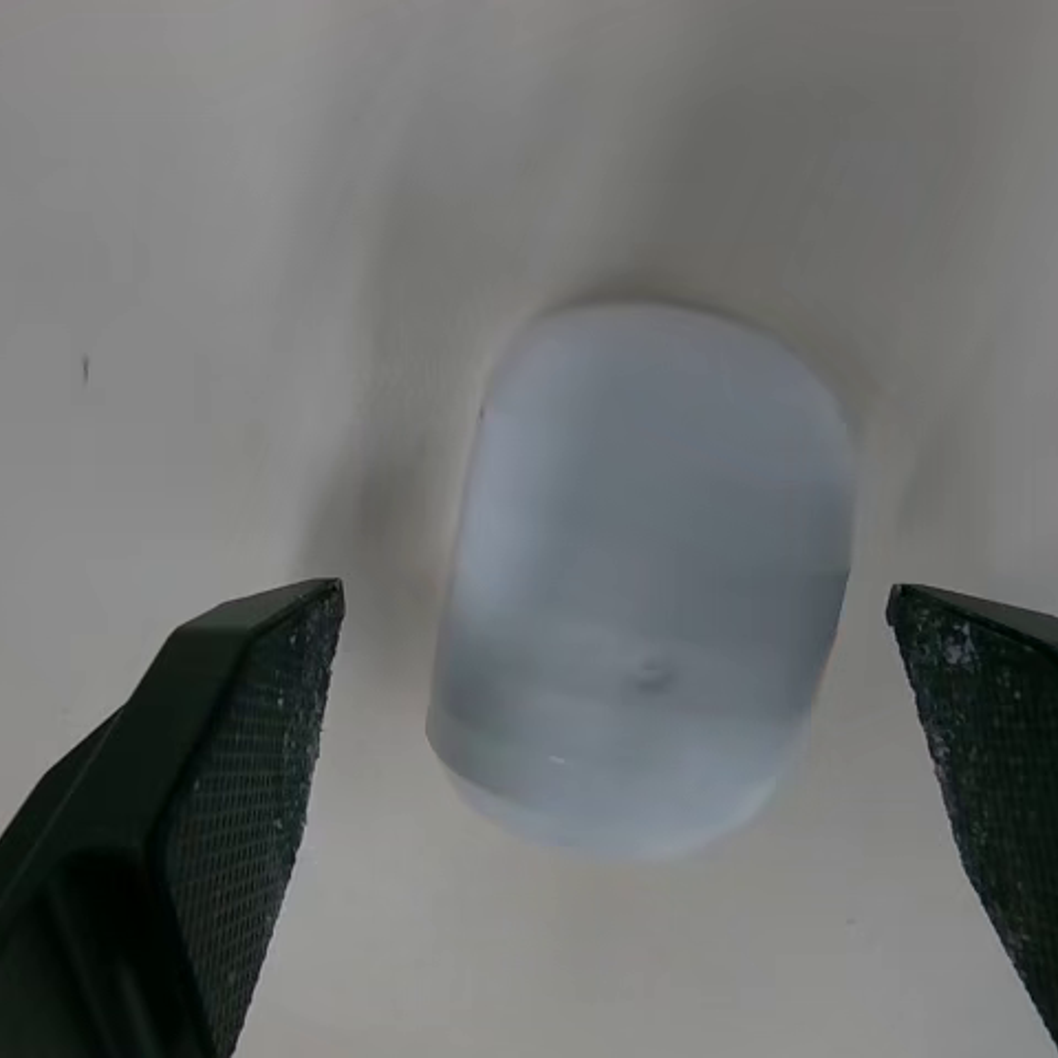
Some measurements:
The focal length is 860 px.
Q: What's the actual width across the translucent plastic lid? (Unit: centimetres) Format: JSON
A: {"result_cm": 4.2}
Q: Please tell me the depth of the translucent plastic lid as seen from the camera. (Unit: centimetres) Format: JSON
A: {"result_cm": 8.6}
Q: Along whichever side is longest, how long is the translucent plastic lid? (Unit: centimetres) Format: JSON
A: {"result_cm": 6.0}
